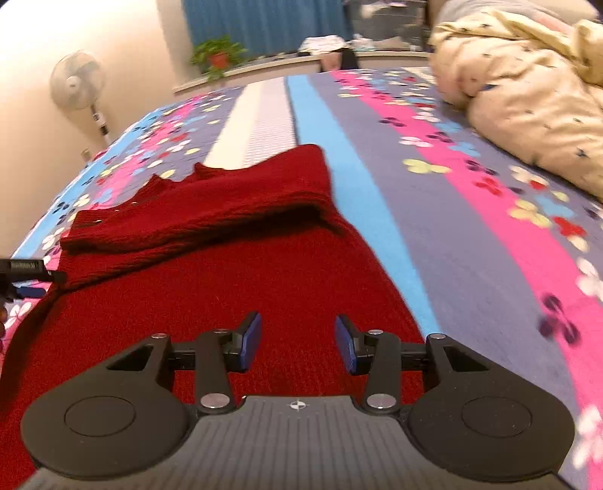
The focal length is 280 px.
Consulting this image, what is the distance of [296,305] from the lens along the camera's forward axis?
0.244 meters

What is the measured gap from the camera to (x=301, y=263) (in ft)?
0.916

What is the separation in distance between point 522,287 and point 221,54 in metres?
2.180

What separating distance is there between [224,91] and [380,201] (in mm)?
1226

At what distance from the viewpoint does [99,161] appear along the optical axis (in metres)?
0.789

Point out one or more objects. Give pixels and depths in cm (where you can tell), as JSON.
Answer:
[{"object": "standing fan", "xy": [77, 83]}, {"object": "potted plant", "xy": [217, 57], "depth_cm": 162.6}]

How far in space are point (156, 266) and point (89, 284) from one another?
115 mm

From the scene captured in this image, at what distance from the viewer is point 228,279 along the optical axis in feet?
0.917

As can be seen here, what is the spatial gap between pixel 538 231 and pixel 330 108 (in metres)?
0.630

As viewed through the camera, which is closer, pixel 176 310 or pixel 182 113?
pixel 176 310

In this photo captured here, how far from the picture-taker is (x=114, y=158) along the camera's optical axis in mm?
769

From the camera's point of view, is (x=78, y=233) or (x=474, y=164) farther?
(x=474, y=164)

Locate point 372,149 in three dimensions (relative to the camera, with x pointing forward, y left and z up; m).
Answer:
(0.488, -0.138, 0.191)

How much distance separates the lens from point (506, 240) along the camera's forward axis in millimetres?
275

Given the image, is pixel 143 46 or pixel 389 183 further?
pixel 143 46

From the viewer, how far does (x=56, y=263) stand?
1.252 ft

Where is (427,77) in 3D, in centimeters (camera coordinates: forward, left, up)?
(102.6, -59.8, 81.3)

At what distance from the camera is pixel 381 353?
3.13 inches
